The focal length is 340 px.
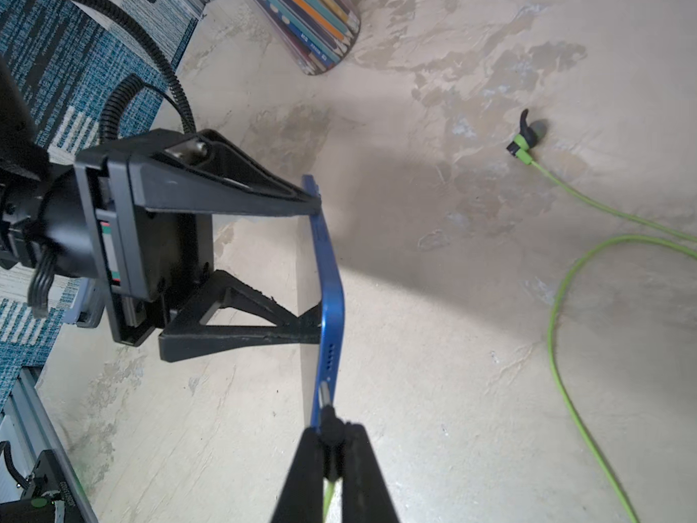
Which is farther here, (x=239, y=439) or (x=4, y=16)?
(x=4, y=16)

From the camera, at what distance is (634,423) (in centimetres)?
18.4

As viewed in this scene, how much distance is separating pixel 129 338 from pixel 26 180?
9.5 centimetres

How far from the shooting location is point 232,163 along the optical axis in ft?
0.63

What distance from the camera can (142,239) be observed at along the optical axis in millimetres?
161

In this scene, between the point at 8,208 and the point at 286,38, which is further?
the point at 286,38

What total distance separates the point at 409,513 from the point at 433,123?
0.899 ft

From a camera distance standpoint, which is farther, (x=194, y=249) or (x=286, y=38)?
(x=286, y=38)

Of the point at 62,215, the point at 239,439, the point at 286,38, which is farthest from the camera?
the point at 286,38

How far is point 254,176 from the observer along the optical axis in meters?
0.19

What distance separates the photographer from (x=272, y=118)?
1.375 ft

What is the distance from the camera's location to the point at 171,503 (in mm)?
326

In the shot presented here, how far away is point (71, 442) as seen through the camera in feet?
1.47

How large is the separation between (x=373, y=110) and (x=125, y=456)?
449 millimetres

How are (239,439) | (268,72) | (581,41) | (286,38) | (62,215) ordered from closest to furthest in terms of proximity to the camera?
1. (62,215)
2. (581,41)
3. (239,439)
4. (286,38)
5. (268,72)

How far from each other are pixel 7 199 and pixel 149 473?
0.30m

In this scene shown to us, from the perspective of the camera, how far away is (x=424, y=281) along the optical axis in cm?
26.2

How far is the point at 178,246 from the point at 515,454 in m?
0.23

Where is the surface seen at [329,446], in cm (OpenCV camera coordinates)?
(-0.5, 4.3, 8.6)

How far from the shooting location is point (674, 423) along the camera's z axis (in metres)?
0.18

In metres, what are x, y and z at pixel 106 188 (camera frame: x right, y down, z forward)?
(-0.114, -0.032, 0.154)

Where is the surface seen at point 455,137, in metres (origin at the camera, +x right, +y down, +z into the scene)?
(0.087, -0.095, 0.283)

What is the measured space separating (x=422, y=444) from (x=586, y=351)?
4.42 inches
